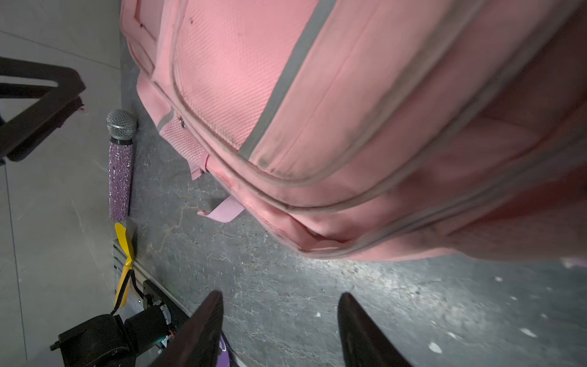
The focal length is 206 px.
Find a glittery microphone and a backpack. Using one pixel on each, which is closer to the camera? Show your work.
Glittery microphone: at (120, 164), depth ≈ 44.2 cm
Backpack: at (349, 126), depth ≈ 11.2 cm
Depths: 11.2 < 44.2
Closer: backpack
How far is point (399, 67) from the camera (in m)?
0.096
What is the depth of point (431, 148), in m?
0.100
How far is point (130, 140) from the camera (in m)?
0.438
